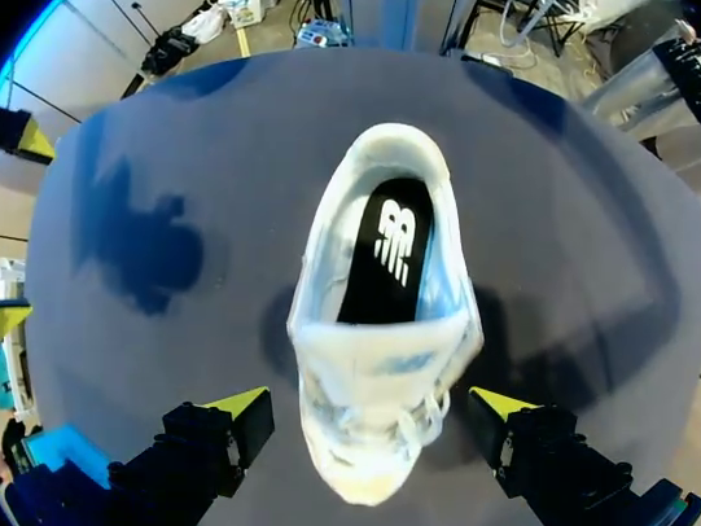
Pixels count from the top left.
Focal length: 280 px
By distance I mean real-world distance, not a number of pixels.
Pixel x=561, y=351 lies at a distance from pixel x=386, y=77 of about 36 cm.
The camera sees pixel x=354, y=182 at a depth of 16 cm.
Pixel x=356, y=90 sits 26 cm from the camera.
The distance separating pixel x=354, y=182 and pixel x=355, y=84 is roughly 18 cm.
